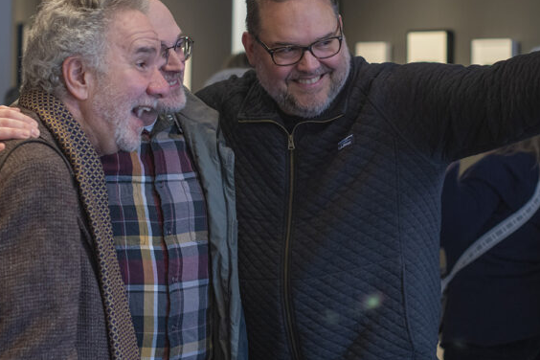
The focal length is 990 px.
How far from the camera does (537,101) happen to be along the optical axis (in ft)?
5.24

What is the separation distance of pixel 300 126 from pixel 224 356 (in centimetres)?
46

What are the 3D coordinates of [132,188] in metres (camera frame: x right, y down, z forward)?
(-0.25, 0.01, 1.78)

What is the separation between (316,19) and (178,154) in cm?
37

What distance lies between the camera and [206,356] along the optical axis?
1.81 metres

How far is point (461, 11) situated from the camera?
573cm

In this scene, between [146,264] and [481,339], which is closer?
[146,264]

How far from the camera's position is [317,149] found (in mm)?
1910

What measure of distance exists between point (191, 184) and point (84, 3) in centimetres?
38

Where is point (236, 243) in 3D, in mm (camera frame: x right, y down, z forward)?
(-62, 120, 1871)

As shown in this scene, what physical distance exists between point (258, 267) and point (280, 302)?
3.1 inches

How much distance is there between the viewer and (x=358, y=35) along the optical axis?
6.74 meters

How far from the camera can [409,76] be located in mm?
1901

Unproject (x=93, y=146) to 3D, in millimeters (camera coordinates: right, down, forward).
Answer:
(-299, -58, 1675)

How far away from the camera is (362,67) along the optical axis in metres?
1.98

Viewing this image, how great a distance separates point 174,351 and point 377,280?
1.32 feet

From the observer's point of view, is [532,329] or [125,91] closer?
[125,91]

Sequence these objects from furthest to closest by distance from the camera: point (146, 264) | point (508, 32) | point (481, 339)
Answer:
point (508, 32), point (481, 339), point (146, 264)

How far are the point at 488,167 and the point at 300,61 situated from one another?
1.19 meters

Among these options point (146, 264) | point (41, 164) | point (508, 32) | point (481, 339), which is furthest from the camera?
point (508, 32)

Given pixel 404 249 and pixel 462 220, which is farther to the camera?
pixel 462 220

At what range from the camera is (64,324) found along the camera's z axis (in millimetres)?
1435

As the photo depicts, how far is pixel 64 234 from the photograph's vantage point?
1.47 m
